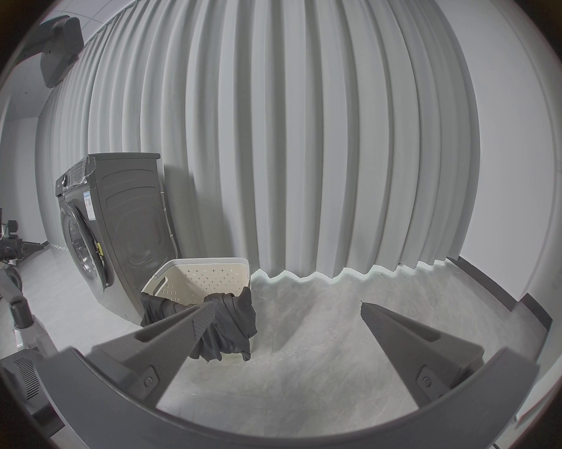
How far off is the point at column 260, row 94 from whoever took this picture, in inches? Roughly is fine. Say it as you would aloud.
Twenty-seven inches

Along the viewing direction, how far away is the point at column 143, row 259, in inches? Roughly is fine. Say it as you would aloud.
Twenty-three inches

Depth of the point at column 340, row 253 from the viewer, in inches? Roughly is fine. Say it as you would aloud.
Thirty-seven inches

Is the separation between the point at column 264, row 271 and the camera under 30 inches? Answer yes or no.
No

